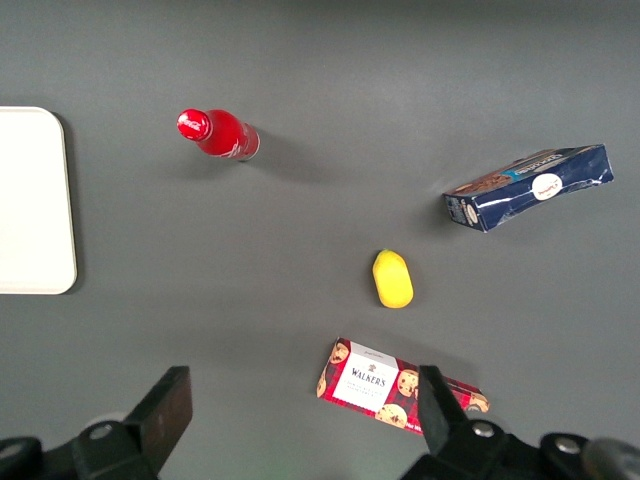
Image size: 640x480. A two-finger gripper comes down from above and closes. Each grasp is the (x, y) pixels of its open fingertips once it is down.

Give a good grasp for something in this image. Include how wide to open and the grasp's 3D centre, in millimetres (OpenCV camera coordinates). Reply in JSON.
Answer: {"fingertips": [[367, 284], [413, 271]], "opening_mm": 66, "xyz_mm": [92, 52, 535]}

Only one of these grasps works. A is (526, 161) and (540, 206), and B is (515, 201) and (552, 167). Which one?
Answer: A

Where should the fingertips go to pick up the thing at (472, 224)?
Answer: [[522, 163], [537, 208]]

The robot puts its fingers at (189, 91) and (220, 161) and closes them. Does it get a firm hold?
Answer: Yes

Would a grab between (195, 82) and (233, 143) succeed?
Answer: No

